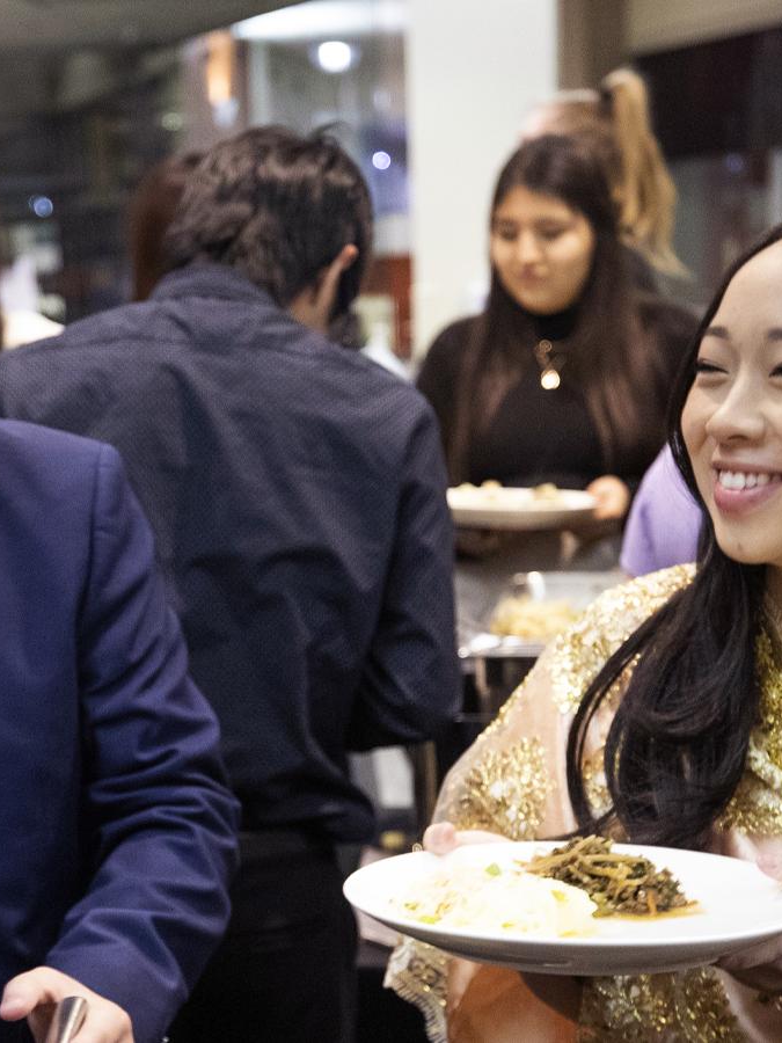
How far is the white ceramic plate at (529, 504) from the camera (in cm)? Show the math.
Endpoints: (447, 506), (595, 506)
True size ≈ 29.1 cm
Size in the image = 595 - 447 = 148 px
Focal length ≈ 1760 px
Distance = focal length × true size / size in the image = 1760 × 29.1 / 148 = 346.1 cm
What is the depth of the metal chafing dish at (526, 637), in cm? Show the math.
Endpoints: (619, 570), (464, 731)
True size ≈ 37.6 cm
Size in the image = √((619 - 464)² + (731 - 570)²) = 223 px
Distance = focal length × true size / size in the image = 1760 × 37.6 / 223 = 296.8 cm
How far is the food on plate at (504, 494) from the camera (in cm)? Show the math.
Endpoints: (447, 494), (561, 497)
True size ≈ 23.3 cm
Size in the image = √((561 - 447)² + (497 - 494)²) = 114 px
Distance = focal length × true size / size in the image = 1760 × 23.3 / 114 = 359.7 cm
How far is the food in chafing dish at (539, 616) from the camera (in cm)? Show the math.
Endpoints: (492, 612), (575, 621)
True size ≈ 14.8 cm
Size in the image = √((575 - 492)² + (621 - 612)²) = 83 px
Distance = focal length × true size / size in the image = 1760 × 14.8 / 83 = 313.8 cm
